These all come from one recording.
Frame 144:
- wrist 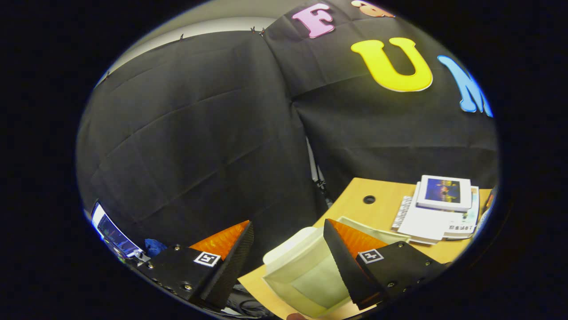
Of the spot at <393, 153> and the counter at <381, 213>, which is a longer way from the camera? spot at <393, 153>
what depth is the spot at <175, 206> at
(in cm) 54.3
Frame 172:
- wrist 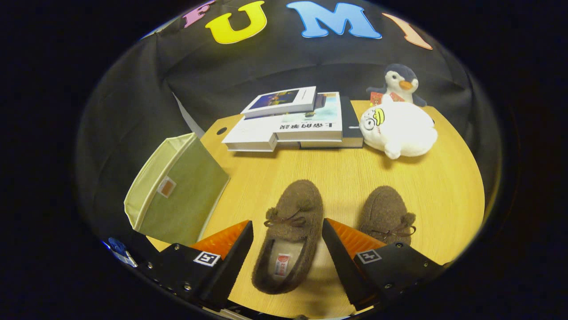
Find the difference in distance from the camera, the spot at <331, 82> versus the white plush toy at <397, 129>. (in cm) 29.6
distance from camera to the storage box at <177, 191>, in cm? 21.7
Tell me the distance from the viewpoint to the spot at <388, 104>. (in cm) 24.6
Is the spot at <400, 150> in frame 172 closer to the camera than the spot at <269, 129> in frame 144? yes
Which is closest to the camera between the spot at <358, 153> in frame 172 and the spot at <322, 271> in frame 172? spot at <322, 271> in frame 172
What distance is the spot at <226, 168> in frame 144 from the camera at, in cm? 68.2
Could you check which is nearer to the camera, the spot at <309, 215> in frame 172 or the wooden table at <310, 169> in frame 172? spot at <309, 215> in frame 172
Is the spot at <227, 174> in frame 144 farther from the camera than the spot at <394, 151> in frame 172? yes
